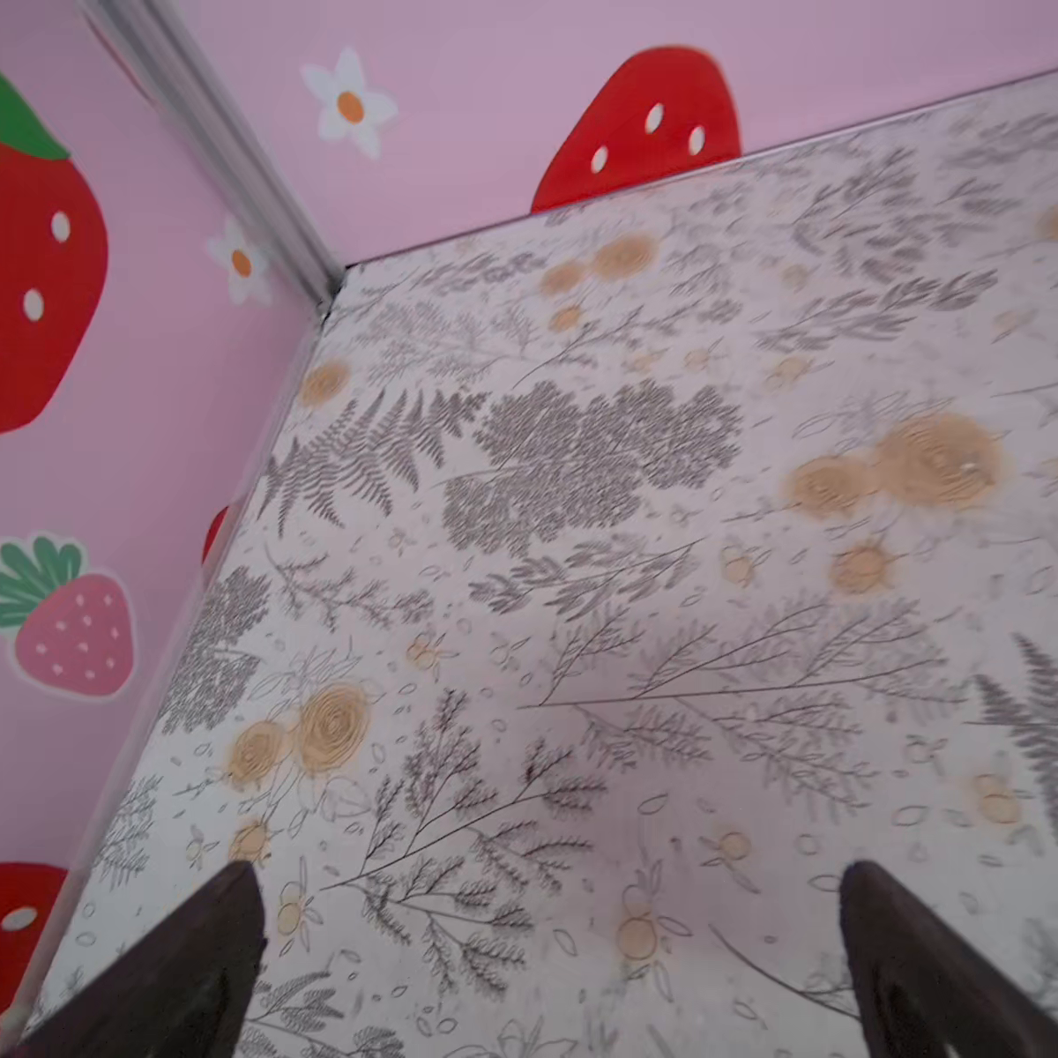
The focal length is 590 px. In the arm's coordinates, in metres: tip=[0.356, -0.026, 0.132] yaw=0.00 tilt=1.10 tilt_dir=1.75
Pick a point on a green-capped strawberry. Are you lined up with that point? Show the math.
Green-capped strawberry: pixel (61, 607)
Going straight down, the gripper lands at: (676, 940)
Offset right in the picture ≈ -0.341 m
Offset up in the picture ≈ 0.164 m
Picture right, in the arm's axes = (cos(yaw), sin(yaw)) = (cos(0.00), sin(0.00)) = (1.000, 0.000)
Picture up, in the arm's axes = (-sin(yaw), cos(yaw)) = (0.000, 1.000)
Move = offset right · picture right + offset up · picture up = -0.341 · (1.000, 0.000) + 0.164 · (0.000, 1.000) = (-0.341, 0.164) m
Goal = tip + move = (0.356, -0.026) + (-0.341, 0.164) = (0.015, 0.138) m
Distance to move = √((-0.341)² + 0.164²) = 0.378 m
Lined up (within 0.02 m)? 0.378 ≥ 0.02, so no
